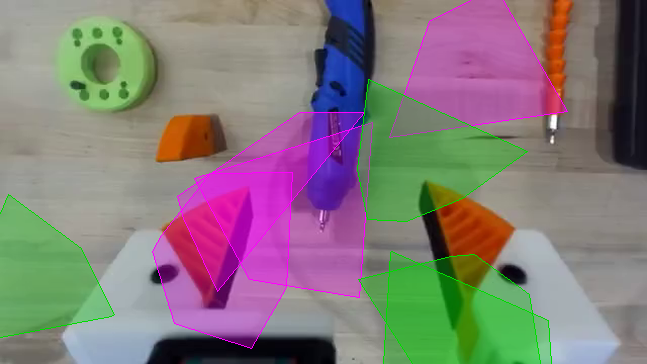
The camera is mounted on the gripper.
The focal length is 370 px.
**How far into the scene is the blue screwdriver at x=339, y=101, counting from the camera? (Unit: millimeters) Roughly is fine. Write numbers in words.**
Three hundred thirty-four millimetres.

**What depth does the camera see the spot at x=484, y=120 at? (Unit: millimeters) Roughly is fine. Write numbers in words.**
Three hundred seventy-five millimetres.

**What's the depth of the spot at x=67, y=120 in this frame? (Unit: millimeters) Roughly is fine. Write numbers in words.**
Three hundred seventy-nine millimetres.

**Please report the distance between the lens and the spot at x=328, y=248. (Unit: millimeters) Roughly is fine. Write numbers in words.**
Three hundred ninety-two millimetres.

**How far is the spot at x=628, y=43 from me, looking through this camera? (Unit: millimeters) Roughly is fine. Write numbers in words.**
Three hundred forty-eight millimetres.

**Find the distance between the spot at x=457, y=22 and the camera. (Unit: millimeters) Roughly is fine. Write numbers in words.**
Three hundred sixty-five millimetres.

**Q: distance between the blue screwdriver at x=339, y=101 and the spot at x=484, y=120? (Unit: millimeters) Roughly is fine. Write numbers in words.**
One hundred fifty-five millimetres.

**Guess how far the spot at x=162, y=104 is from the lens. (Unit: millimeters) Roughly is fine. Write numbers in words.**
Three hundred seventy-six millimetres.

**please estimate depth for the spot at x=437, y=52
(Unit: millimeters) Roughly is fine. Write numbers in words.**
Three hundred sixty-eight millimetres.

